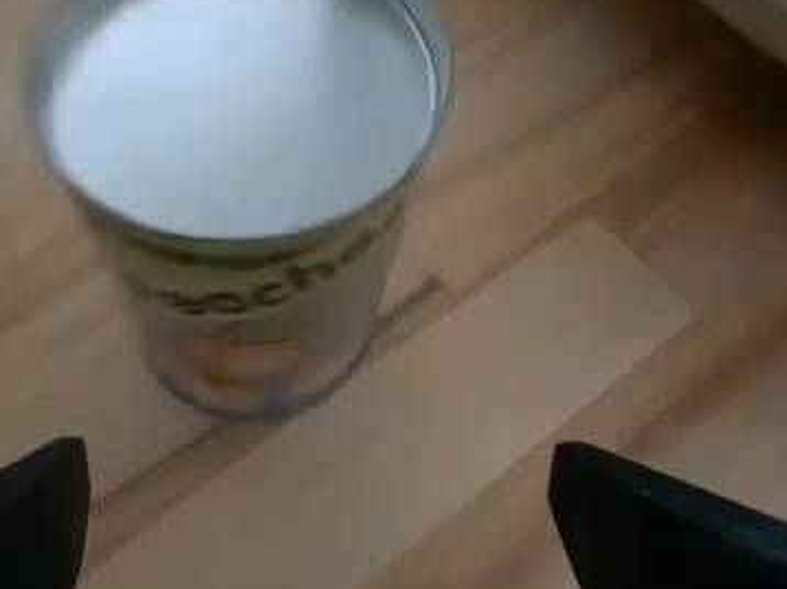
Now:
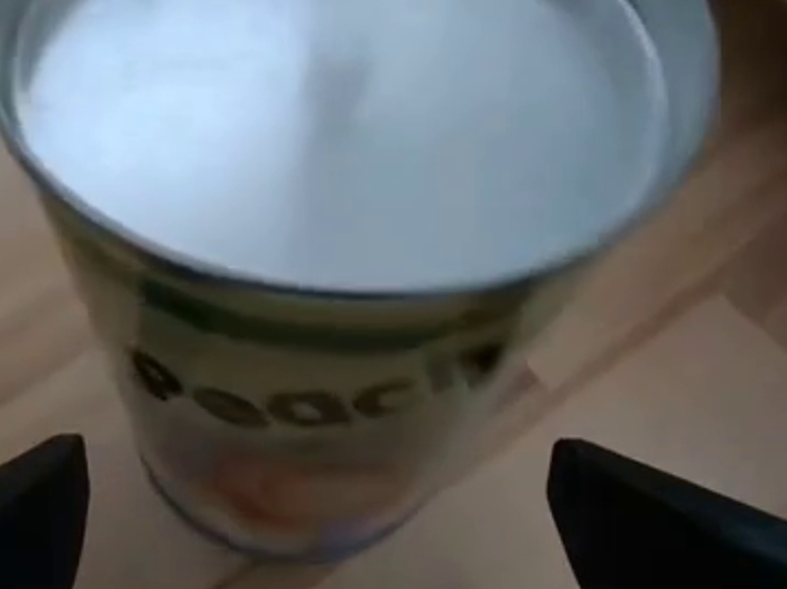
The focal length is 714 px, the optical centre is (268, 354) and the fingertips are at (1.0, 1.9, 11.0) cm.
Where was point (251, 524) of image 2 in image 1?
[216, 391]
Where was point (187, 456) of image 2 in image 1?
[165, 341]
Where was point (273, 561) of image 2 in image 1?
[235, 419]
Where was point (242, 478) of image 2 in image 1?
[202, 353]
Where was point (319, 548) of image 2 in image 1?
[266, 407]
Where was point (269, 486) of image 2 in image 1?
[219, 359]
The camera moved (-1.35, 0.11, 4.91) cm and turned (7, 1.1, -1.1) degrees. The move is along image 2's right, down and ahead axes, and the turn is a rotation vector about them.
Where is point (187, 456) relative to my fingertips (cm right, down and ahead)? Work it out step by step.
Same point in image 1: (165, 341)
Lens distortion: small
With the camera's turn undone = (165, 341) rotated by (-7, -1.1, 1.1) degrees = (150, 426)
Disparity in x = 150 - 187 = -37 px
Pixels from centre = 150 - 268 = -118 px
Depth = (focal length * move right - pixels from centre * move ahead) / disparity = (714 * (-1.35) - (-118) * 4.91) / (-37) = (-963.9 - (-579.38)) / (-37) = -384.52 / (-37) = 10.4 cm
Right of the camera = (x - centre x) * depth / focal length = (187 - 268) * 10.4 / 714 = -1.2 cm
Down from the camera = (y - centre y) * depth / focal length = (456 - 354) * 10.4 / 714 = 1.5 cm
Offset = (right, down, depth) - fingertips = (-1.2, 1.5, 10.4) - (1.0, 1.9, 11.0) = (-2.2, -0.4, -0.6) cm
Between the fingers? maybe
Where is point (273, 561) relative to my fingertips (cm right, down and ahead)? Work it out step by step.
Same point in image 1: (235, 419)
Lens distortion: small
With the camera's turn undone = (235, 419) rotated by (-7, -1.1, 1.1) degrees = (218, 508)
Disparity in x = 218 - 273 = -55 px
Pixels from centre = 218 - 268 = -50 px
Depth = (focal length * move right - pixels from centre * move ahead) / disparity = (714 * (-1.35) - (-50) * 4.91) / (-55) = (-963.9 - (-245.5)) / (-55) = -718.4 / (-55) = 13.1 cm
Right of the camera = (x - centre x) * depth / focal length = (273 - 268) * 13.1 / 714 = 0.1 cm
Down from the camera = (y - centre y) * depth / focal length = (561 - 354) * 13.1 / 714 = 3.8 cm
Offset = (right, down, depth) - fingertips = (0.1, 3.8, 13.1) - (1.0, 1.9, 11.0) = (-0.9, 1.9, 2.1) cm
Between the fingers? no
